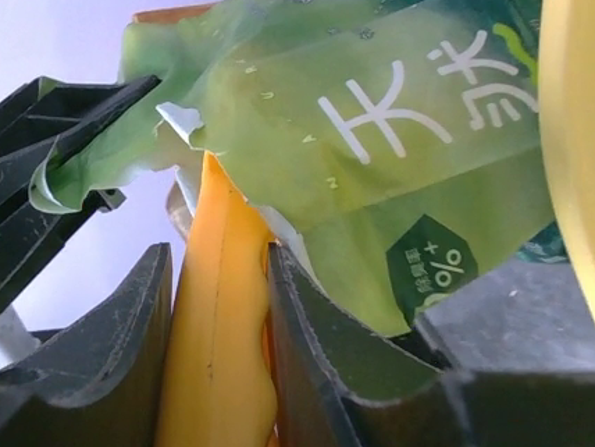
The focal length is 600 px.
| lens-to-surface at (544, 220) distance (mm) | 177 |
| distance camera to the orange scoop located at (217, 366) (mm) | 106 |
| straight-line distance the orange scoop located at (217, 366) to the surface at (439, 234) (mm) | 85 |
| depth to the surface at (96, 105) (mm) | 268 |
